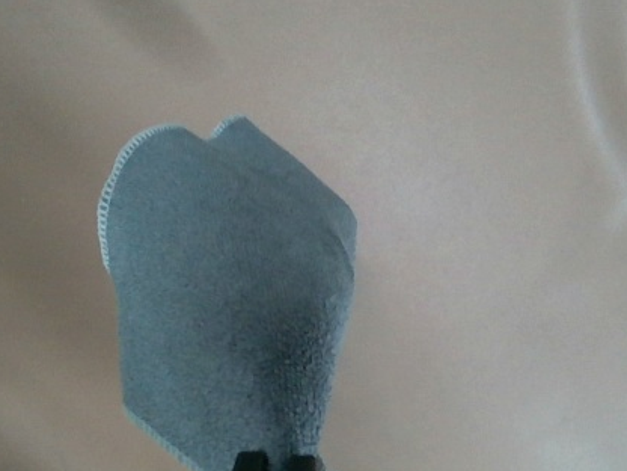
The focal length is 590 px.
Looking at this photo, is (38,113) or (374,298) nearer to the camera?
(38,113)

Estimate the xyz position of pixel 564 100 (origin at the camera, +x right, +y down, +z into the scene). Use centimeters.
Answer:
(25.1, -13.4, 59.8)

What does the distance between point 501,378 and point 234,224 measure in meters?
0.636

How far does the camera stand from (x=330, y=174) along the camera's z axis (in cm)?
58.2

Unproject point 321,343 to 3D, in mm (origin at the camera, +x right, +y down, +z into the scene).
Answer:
(3, 34, 179)

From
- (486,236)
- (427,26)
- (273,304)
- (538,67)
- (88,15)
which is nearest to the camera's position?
(273,304)

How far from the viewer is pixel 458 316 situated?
0.688 meters

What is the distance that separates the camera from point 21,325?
58.5 centimetres

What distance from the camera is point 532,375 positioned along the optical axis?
2.478ft

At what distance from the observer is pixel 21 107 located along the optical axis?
0.504 metres

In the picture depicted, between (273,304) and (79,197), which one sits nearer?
(273,304)

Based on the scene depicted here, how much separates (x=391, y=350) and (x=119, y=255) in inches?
20.85

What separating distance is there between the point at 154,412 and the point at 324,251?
0.254 ft

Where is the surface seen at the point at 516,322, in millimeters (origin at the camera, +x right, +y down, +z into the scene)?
(249, 107, 711)

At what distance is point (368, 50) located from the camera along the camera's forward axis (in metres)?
0.541

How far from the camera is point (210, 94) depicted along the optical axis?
53.0 centimetres

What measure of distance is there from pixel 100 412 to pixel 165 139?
0.514 m

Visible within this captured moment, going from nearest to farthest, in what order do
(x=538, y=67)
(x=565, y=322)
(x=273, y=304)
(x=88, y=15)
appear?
(x=273, y=304) < (x=88, y=15) < (x=538, y=67) < (x=565, y=322)

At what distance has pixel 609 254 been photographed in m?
0.694

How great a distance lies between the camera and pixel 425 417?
74.9 centimetres

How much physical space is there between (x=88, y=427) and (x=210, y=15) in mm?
462

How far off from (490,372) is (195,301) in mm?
628

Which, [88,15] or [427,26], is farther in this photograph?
[427,26]
